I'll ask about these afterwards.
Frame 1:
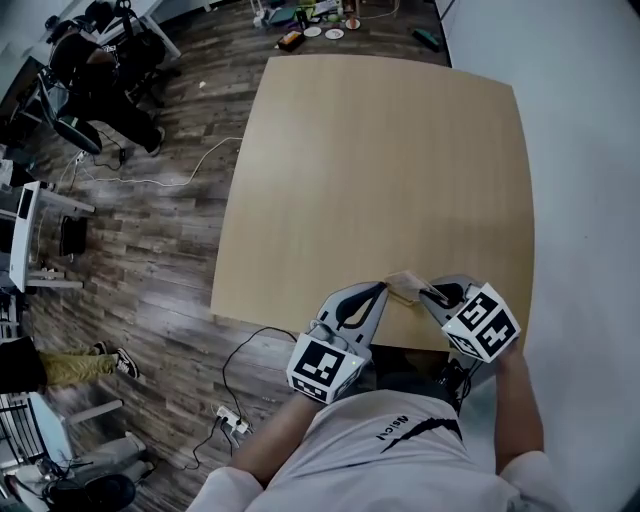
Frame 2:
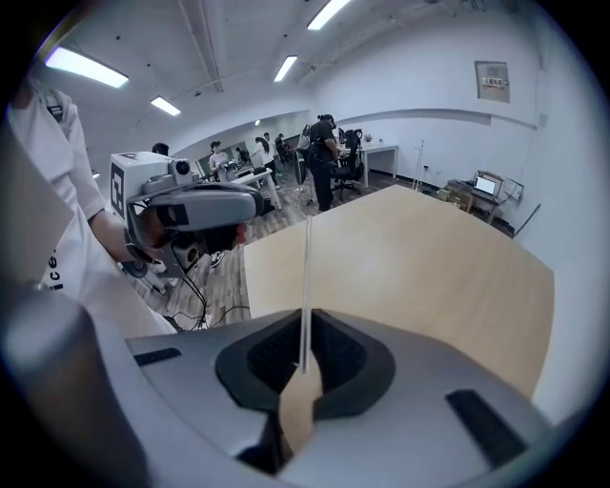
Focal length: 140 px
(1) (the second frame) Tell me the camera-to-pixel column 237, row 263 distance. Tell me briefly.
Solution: Depth: 1.852 m.
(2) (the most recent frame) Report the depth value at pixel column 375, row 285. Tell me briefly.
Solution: Depth: 0.359 m.
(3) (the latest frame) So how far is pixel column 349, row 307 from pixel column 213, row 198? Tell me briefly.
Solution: About 0.352 m.
